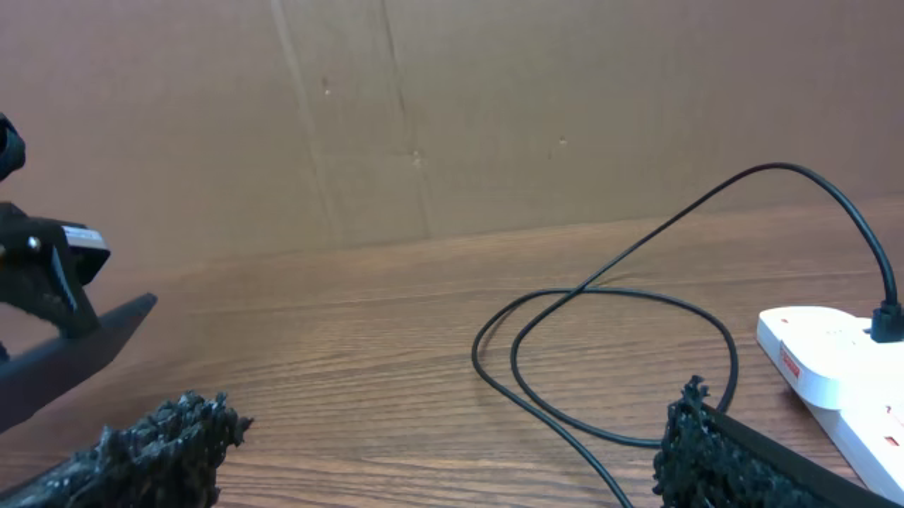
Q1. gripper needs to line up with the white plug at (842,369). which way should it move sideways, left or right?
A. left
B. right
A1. B.

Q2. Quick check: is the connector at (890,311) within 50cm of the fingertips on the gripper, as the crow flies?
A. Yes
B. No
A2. A.

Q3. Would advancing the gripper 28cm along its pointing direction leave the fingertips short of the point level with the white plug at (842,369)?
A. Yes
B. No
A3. B.

